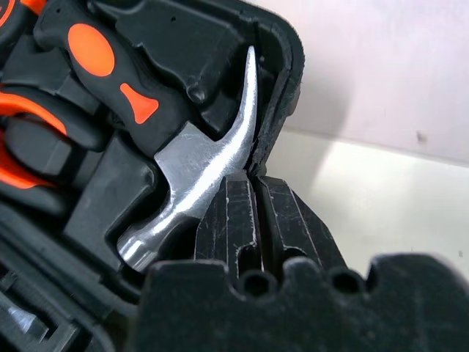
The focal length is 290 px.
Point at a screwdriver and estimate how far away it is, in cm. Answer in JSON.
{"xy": [30, 324], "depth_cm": 11.7}
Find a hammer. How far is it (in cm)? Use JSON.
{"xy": [194, 163], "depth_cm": 11.9}
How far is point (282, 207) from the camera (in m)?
0.080
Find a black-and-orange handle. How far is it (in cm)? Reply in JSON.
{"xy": [154, 111], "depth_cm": 12.8}
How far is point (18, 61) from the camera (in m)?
0.156
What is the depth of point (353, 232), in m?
0.133
